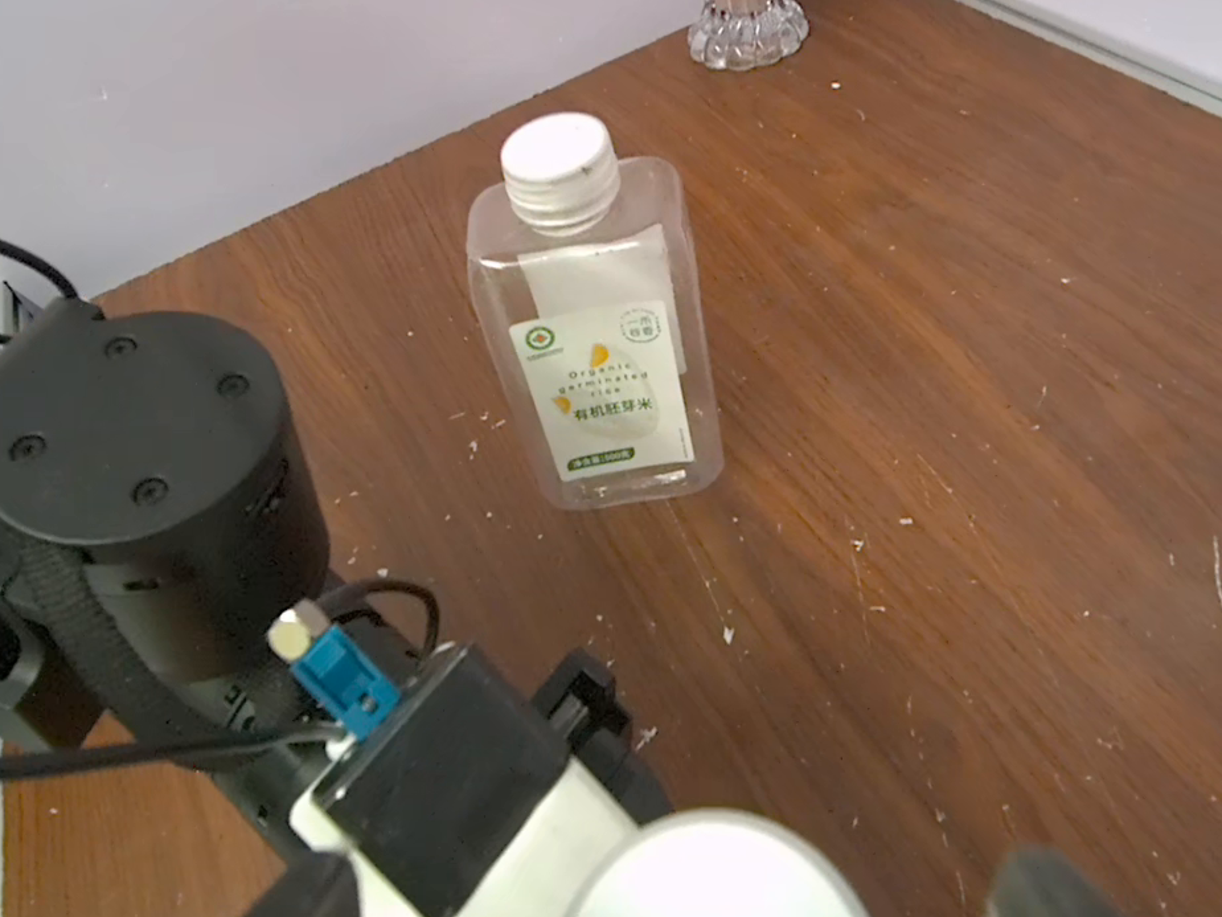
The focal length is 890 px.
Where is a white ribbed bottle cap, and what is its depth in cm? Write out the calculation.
Pixel: (564, 174)
Edges: (549, 116), (572, 230)
Size in the image = sqrt((572 - 549)^2 + (230 - 116)^2) = 116 px
Actual size ≈ 4.2 cm
Depth = focal length * actual size / size in the image = 890 * 4.2 / 116 = 32.2 cm
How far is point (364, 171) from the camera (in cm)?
67.3
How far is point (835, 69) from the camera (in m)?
0.648
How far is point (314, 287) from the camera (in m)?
0.571
